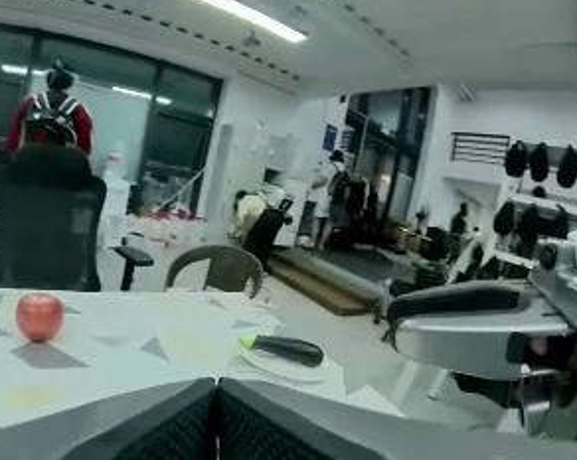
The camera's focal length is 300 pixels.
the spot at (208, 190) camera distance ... 402 cm
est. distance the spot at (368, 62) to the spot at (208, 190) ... 263 cm
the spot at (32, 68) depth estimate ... 249 cm
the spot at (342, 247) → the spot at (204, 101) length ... 312 cm
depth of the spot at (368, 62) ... 338 cm
